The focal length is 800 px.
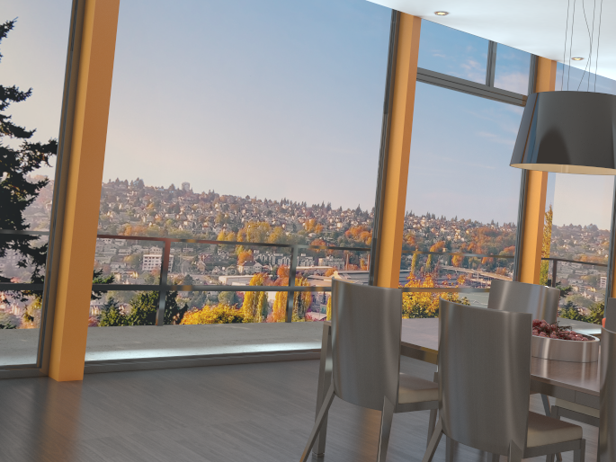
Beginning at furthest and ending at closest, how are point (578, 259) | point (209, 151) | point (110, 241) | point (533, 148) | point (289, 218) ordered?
point (578, 259)
point (289, 218)
point (209, 151)
point (110, 241)
point (533, 148)

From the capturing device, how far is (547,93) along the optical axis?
3741mm

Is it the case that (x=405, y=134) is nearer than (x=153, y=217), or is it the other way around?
(x=153, y=217)

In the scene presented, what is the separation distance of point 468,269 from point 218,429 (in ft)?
14.3

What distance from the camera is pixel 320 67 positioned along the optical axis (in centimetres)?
683

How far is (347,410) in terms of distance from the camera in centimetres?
534

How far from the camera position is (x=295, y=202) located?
677 centimetres

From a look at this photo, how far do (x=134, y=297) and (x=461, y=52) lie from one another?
4.23 metres

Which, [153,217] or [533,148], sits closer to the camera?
[533,148]

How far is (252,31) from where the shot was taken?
20.8ft

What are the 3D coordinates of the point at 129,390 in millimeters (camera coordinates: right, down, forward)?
(-1178, 1047, 5278)

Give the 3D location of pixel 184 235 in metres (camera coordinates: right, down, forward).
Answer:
(-0.94, 0.04, 6.09)

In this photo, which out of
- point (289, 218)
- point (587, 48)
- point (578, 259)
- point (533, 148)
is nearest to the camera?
point (533, 148)

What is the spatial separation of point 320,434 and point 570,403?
4.17ft

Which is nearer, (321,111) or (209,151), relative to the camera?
(209,151)

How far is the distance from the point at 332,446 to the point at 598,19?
4503 mm

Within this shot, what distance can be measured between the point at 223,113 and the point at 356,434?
273 cm

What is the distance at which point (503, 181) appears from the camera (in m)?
8.61

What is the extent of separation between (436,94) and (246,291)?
285cm

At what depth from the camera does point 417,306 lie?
310 inches

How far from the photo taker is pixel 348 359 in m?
3.89

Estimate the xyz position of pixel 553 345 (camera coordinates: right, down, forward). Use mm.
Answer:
(1121, 521, 3735)

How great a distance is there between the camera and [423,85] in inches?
303
